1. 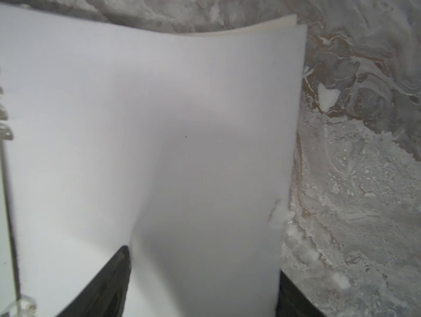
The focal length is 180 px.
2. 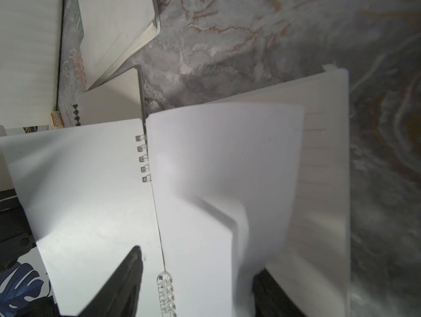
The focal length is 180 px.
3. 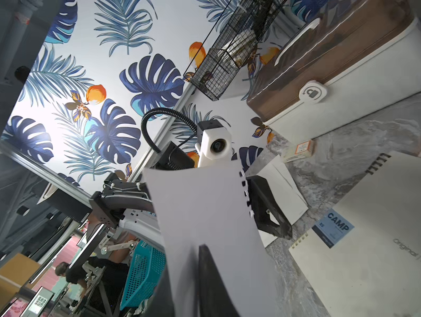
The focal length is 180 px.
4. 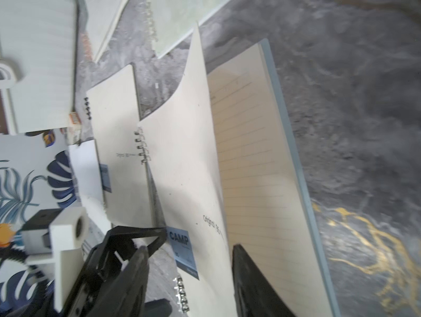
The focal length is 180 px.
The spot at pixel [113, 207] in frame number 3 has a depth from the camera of 44.2 cm.
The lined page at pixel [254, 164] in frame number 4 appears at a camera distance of 15.5 cm.
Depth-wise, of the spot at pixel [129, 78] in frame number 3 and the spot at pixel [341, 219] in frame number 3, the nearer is the spot at pixel [341, 219] in frame number 3.
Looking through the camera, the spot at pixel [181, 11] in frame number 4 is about 17.2 cm away.
